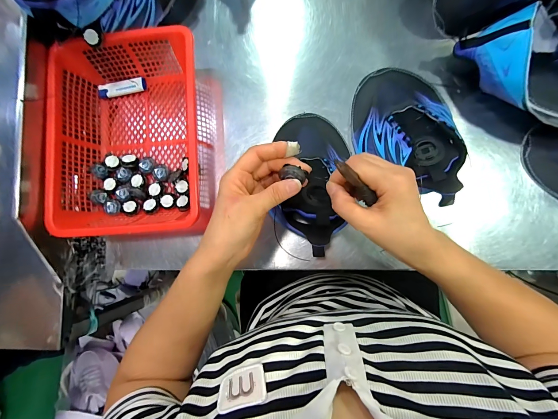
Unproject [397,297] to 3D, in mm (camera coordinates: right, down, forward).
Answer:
(204, 152, 476)

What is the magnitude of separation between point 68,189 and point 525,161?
693 mm

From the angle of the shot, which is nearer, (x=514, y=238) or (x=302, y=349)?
(x=302, y=349)

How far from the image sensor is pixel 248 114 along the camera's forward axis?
47.5 cm

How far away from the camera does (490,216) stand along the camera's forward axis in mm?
429

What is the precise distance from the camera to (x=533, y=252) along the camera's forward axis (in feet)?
1.33

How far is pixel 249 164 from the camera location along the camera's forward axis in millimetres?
288

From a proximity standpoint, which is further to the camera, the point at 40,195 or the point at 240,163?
the point at 40,195

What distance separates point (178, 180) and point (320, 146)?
9.16 inches

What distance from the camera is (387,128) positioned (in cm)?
39.9

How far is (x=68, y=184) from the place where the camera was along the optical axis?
426 millimetres

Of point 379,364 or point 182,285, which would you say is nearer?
point 379,364

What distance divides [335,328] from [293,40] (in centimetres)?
45.6

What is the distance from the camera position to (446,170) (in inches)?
14.12

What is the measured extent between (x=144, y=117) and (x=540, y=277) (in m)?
1.34

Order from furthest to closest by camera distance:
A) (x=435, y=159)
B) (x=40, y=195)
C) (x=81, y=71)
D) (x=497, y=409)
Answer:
(x=81, y=71) > (x=40, y=195) > (x=435, y=159) > (x=497, y=409)

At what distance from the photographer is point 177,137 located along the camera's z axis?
1.553 feet

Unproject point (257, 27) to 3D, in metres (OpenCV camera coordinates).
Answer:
(-0.038, -0.318, 0.482)

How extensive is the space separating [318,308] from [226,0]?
551 mm

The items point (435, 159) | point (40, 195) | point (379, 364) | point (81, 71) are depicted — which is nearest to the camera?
point (379, 364)

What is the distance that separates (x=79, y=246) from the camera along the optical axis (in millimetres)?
464

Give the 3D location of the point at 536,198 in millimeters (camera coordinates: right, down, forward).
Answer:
(381, -16, 407)

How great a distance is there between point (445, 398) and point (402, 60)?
0.46 m
